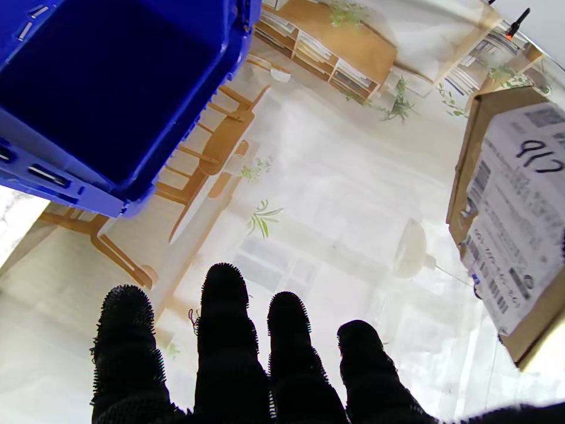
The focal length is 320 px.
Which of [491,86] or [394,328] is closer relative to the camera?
[394,328]

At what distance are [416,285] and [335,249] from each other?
17.9cm

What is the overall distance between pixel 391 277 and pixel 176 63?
51.8 cm

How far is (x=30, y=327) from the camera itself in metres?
0.535

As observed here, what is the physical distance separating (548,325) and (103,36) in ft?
1.243

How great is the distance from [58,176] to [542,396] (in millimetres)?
858

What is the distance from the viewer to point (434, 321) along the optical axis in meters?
0.605

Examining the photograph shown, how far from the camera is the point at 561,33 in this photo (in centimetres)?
161.6

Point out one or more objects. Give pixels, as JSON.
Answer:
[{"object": "white shipping label", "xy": [533, 201]}]

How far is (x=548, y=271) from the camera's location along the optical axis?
5.08 inches

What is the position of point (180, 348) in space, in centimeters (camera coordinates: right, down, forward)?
(-17.1, 23.2, 55.6)

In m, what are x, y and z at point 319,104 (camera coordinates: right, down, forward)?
(0.094, -0.264, 0.791)

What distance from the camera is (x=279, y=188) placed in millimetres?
662

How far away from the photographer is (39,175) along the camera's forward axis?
0.146 m

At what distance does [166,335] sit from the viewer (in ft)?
1.852

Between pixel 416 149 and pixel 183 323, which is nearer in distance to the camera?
pixel 183 323

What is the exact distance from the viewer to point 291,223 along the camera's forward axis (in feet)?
2.086
